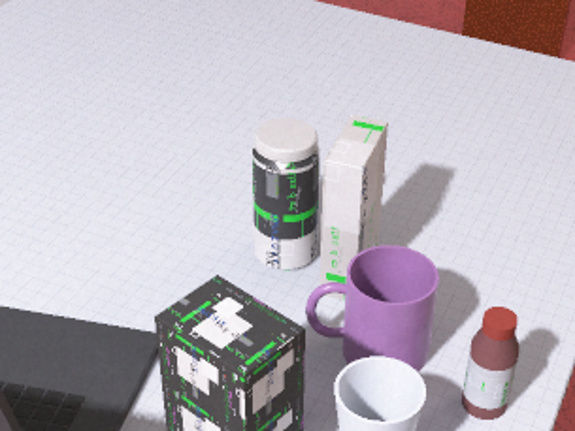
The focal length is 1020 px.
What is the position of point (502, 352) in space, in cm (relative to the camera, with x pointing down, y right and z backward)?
(11.9, 18.6, -86.3)

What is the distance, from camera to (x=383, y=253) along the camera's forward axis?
96.0 centimetres

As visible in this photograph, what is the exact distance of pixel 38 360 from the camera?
95.6cm

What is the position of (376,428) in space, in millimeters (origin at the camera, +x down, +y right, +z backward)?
(168, 70, -792)

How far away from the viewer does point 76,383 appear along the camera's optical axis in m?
0.93

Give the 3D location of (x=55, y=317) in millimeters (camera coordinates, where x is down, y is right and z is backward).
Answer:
(99, -223, -1003)

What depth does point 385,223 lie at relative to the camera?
3.759 ft

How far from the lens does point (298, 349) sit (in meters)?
0.77

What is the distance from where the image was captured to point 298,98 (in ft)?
4.46

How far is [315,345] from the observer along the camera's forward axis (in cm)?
98.8

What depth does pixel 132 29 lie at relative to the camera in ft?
4.94

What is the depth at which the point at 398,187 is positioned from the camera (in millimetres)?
1201
